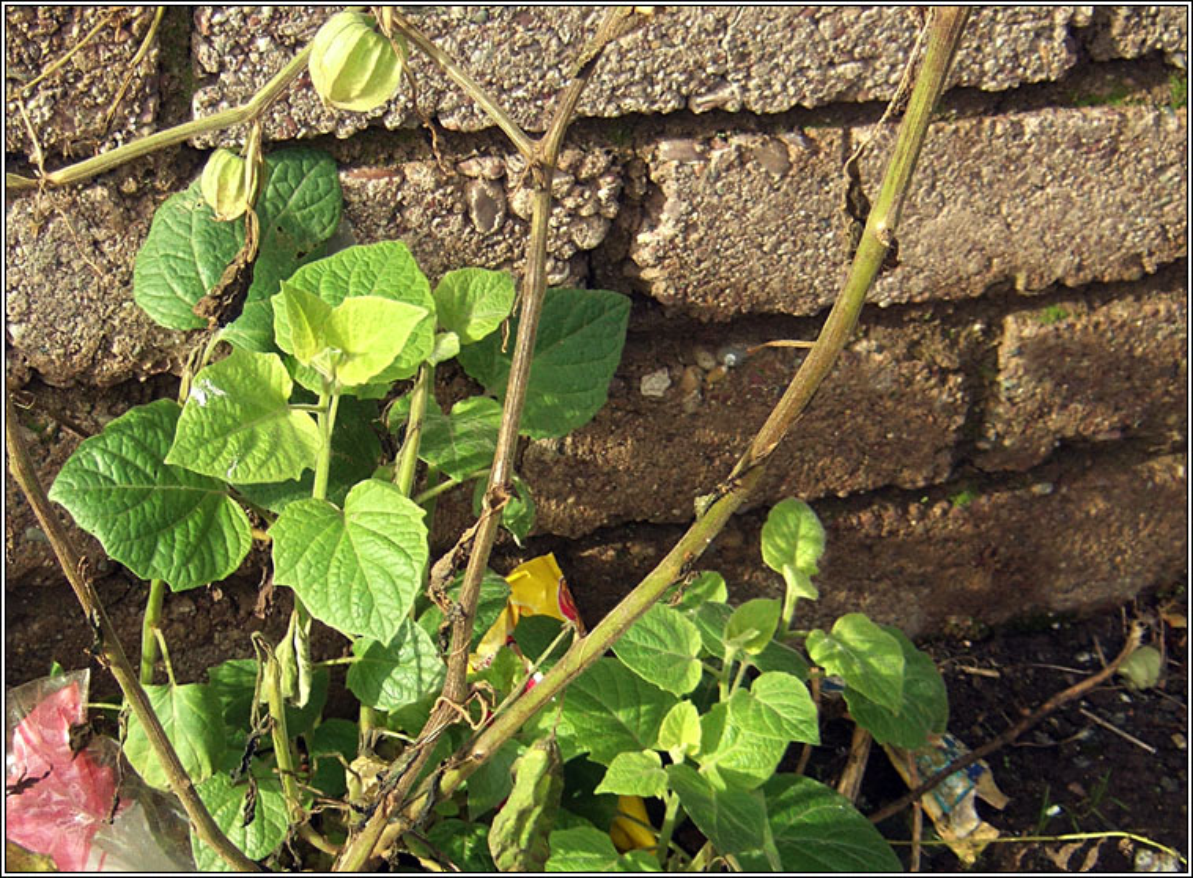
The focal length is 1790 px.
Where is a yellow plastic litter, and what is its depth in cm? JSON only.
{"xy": [529, 601], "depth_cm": 75.1}
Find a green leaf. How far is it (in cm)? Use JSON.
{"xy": [151, 502], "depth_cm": 59.3}
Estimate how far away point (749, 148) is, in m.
0.722
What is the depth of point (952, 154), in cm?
74.3
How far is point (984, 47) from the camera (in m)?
0.731
